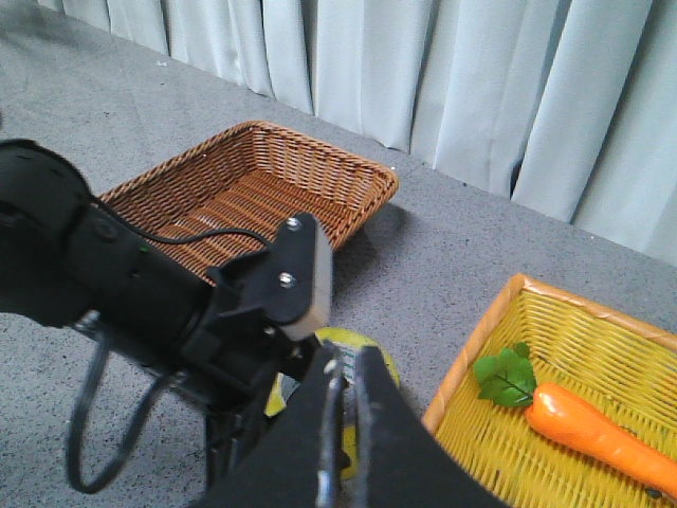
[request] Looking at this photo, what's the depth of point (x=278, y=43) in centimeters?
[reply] 77.2
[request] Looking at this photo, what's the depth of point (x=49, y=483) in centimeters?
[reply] 38.4
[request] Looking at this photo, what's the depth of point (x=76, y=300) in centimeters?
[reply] 23.2
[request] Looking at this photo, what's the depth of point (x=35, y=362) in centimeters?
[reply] 46.2
